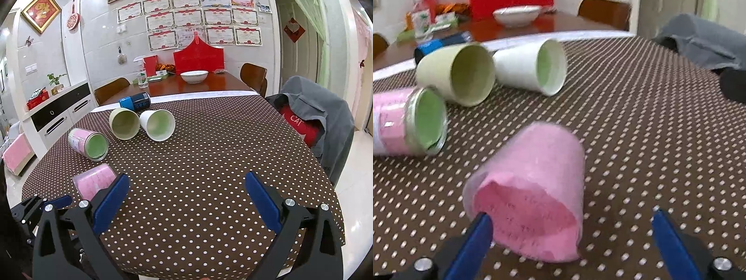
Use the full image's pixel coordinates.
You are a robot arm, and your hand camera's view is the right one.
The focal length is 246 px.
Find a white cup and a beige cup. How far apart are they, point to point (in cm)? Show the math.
White cup: at (532, 67), depth ≈ 27.7 cm
Beige cup: at (456, 74), depth ≈ 29.5 cm
Offset across the image ≈ 10.8 cm
Depth offset = 29.5 − 27.7 = 1.8 cm
Distance = √(offset across the image² + depth offset²) = √(10.8² + 1.8²) = 10.9 cm
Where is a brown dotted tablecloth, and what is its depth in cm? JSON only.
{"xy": [648, 138], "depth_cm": 25.4}
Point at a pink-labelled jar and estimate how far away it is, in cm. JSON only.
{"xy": [390, 122], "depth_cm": 17.6}
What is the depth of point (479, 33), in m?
0.68
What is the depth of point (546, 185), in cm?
11.2
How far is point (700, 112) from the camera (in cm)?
30.6
